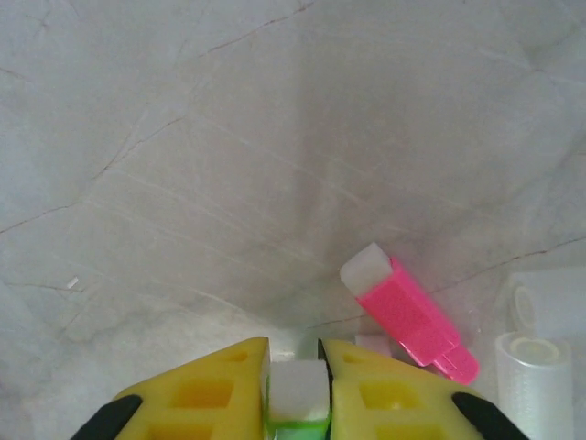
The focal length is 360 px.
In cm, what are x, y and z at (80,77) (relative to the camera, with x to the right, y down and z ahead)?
(-5.3, -3.6, 9.0)

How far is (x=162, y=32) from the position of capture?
8.4cm

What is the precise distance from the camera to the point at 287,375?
7.1cm

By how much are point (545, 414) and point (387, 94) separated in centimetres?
9.5

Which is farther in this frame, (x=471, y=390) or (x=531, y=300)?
(x=531, y=300)

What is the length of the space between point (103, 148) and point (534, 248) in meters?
0.111

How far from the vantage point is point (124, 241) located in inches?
4.00

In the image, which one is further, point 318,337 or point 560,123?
point 318,337

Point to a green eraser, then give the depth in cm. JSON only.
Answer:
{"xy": [296, 396], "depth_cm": 6.8}

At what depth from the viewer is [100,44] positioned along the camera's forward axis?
0.087m

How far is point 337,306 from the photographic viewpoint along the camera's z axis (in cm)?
9.7

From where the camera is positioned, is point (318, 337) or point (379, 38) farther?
point (318, 337)

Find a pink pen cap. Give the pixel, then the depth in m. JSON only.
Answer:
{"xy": [407, 316], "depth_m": 0.084}

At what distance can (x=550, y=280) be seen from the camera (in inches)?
3.42

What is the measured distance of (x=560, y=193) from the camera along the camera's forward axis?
0.266 ft

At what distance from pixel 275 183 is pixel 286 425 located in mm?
53

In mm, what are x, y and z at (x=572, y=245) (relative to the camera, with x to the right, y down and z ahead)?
(67, 6, 84)

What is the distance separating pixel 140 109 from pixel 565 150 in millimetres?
100

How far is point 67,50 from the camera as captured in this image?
89 millimetres
